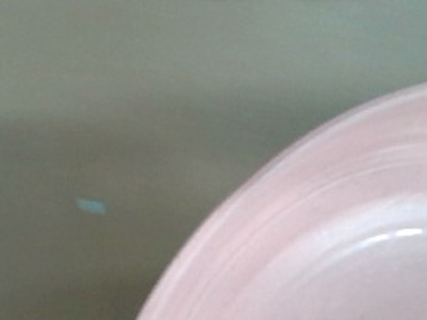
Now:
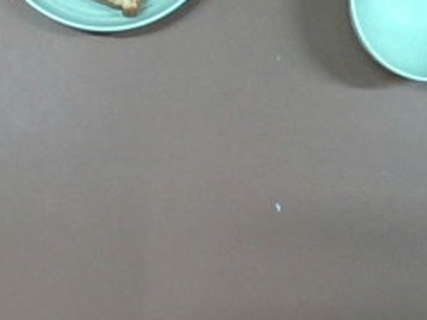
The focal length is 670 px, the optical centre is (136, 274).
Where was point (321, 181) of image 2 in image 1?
[156, 156]
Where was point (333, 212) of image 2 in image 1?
[180, 204]
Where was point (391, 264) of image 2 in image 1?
hidden
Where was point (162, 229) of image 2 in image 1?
out of view
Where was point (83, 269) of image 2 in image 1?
out of view
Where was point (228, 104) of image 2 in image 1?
out of view
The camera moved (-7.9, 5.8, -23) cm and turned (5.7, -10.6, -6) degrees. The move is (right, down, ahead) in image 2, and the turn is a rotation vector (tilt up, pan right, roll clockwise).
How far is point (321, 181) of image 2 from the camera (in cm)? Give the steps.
In image 1: (156, 156)
Lens distortion: small
With the camera's turn undone = (156, 156) rotated by (-5.7, 10.6, 6) degrees = (290, 231)
Disparity in y = 231 - 181 = 50 px
Pixels from centre = 231 - 274 = -43 px
Depth = (focal length × move down - pixels from centre × move ahead) / disparity = (670 × 5.8 - (-43) × (-23)) / 50 = (3886 - 989) / 50 = 2897 / 50 = 57.9 cm
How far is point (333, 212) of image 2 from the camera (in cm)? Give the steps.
In image 1: (180, 204)
Lens distortion: small
With the camera's turn undone = (180, 204) rotated by (-5.7, 10.6, 6) degrees = (311, 282)
Disparity in y = 282 - 212 = 70 px
Pixels from centre = 282 - 274 = 8 px
Depth = (focal length × move down - pixels from centre × move ahead) / disparity = (670 × 5.8 - 8 × (-23)) / 70 = (3886 - (-184)) / 70 = 4070 / 70 = 58.1 cm
